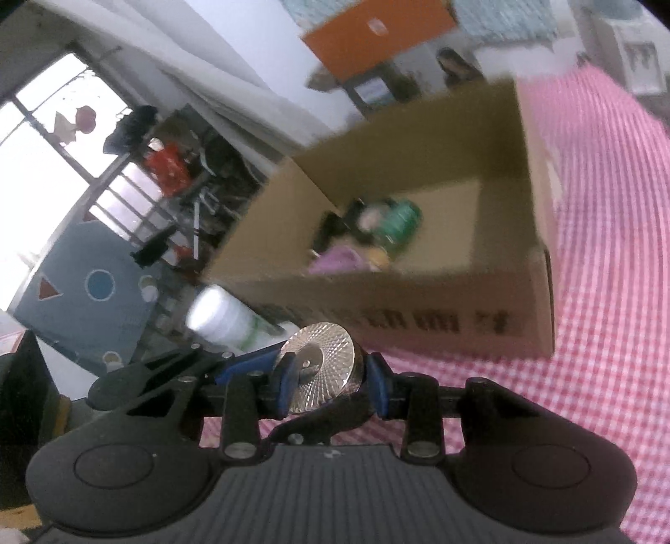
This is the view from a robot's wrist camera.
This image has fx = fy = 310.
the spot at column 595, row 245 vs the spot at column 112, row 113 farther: The spot at column 112, row 113.
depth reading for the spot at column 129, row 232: 1.9 metres.
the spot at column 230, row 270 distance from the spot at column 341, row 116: 1.4 metres.
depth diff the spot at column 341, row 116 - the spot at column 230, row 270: 1.1 metres.
